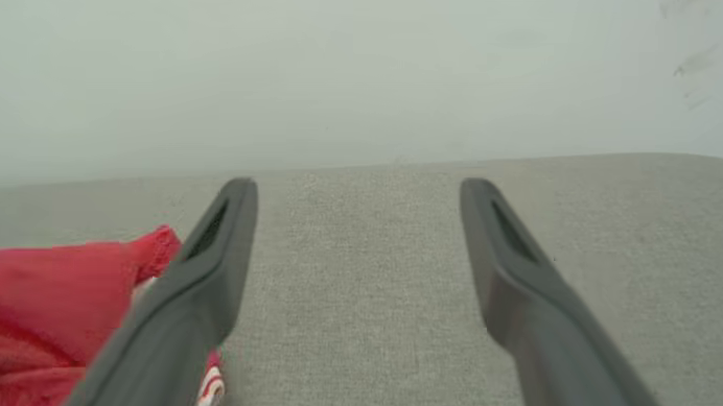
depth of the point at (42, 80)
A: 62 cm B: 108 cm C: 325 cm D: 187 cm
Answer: A
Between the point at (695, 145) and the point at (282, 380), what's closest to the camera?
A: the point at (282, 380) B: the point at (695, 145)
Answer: A
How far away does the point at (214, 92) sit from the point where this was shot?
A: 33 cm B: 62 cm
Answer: B
